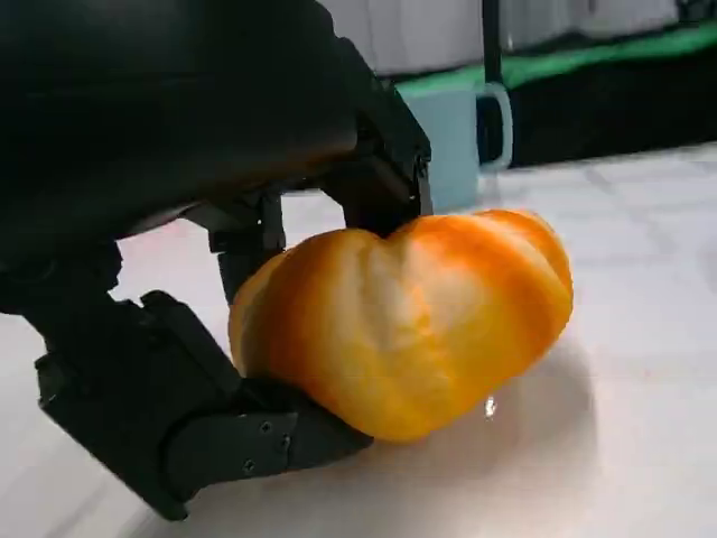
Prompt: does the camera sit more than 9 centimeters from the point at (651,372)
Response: Yes

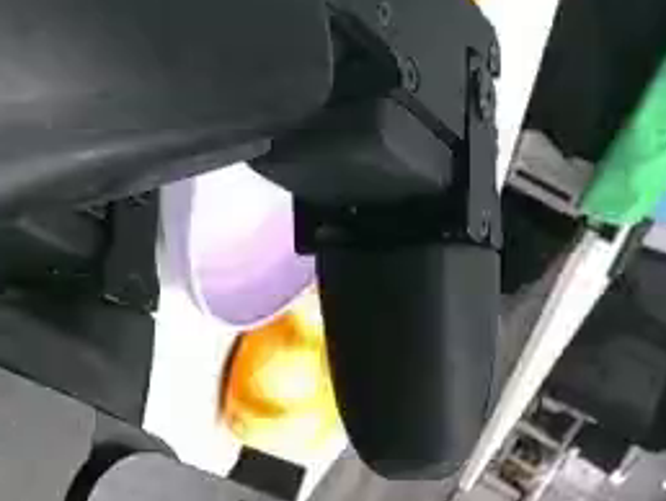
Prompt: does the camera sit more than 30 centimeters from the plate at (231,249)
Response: Yes

